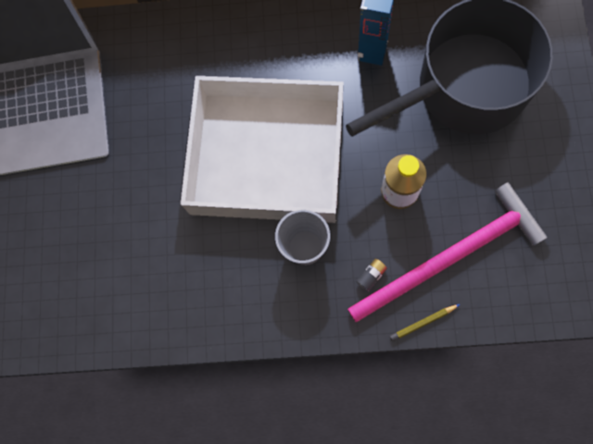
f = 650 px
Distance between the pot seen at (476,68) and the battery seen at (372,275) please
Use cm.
42.3
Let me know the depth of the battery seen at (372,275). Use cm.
106.2
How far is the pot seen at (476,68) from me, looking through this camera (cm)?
115.7
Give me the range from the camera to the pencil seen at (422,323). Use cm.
105.4
